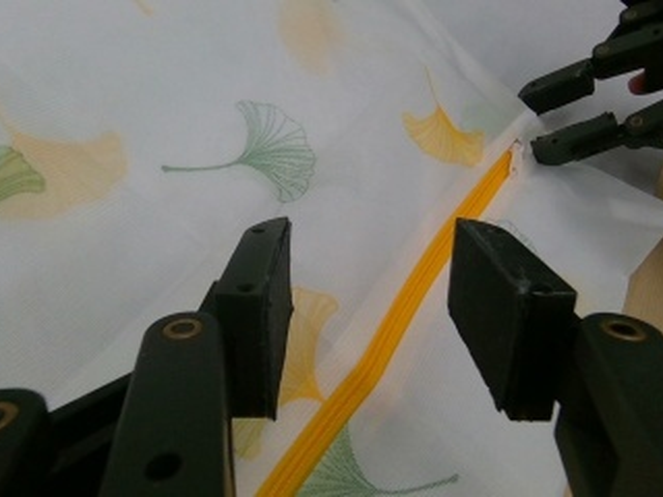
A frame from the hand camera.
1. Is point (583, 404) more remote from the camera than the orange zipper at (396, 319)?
nope
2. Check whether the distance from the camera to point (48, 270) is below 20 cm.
yep
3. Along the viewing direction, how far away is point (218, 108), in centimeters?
18.5
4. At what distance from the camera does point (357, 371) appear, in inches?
6.5
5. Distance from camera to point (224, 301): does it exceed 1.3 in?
yep
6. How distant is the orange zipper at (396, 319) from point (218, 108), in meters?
0.113
